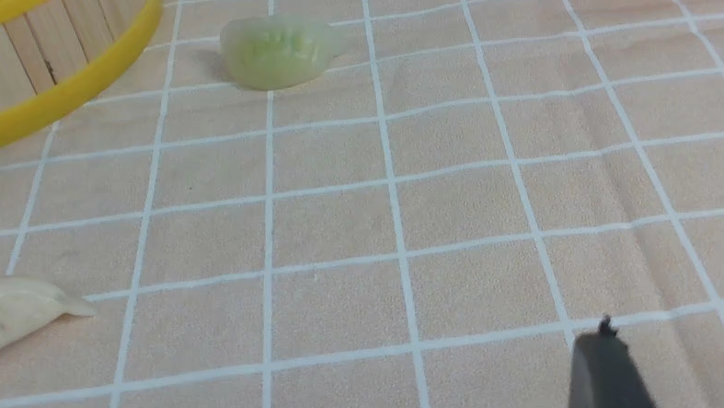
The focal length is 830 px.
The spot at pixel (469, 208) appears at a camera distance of 31.7cm.
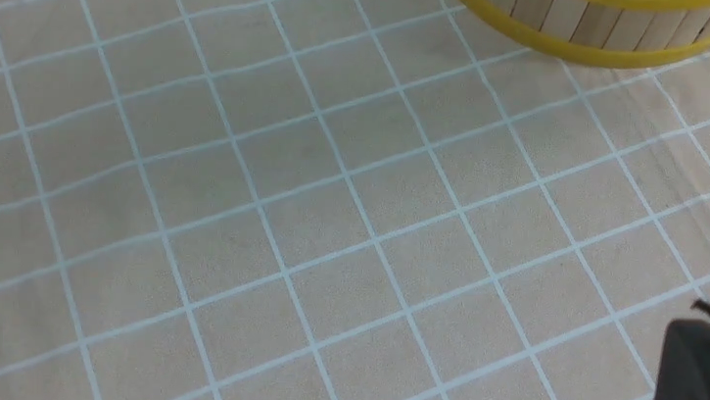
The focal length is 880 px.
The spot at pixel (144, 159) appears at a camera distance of 44.9cm.
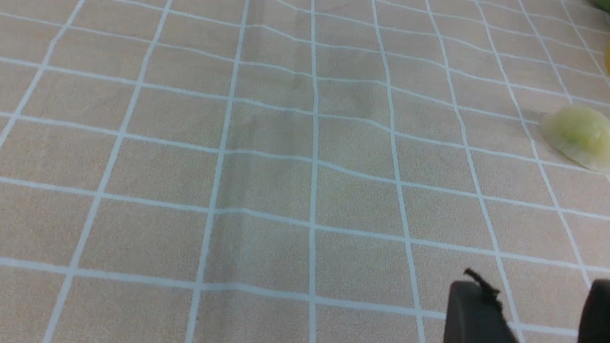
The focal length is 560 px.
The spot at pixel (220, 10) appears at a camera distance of 36.9cm.
